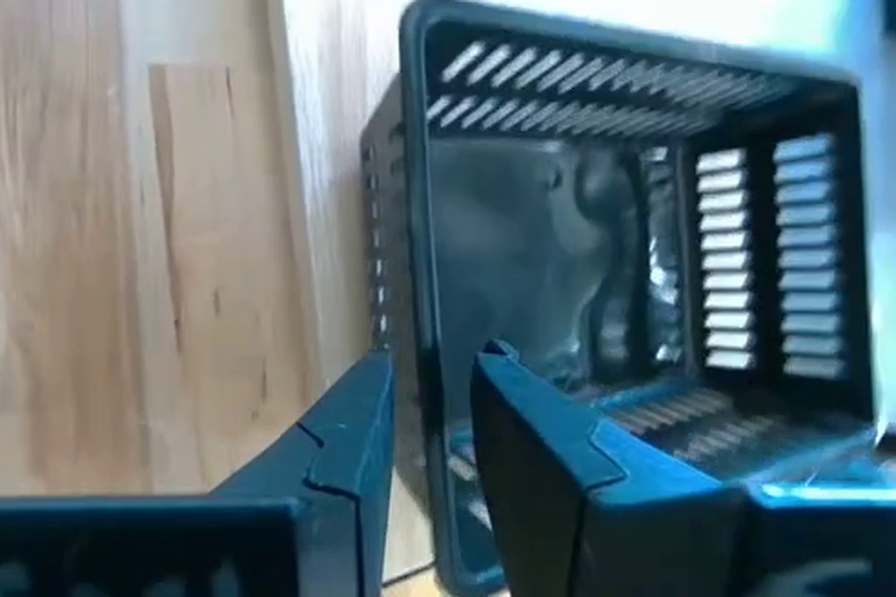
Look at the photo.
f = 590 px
For the black basket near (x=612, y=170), what's the left/right correction for the gripper? Answer: 2.8 inches to the right.
How far is the black basket in front of your fingers, counting only the direction they point? Answer: About 4.3 inches.
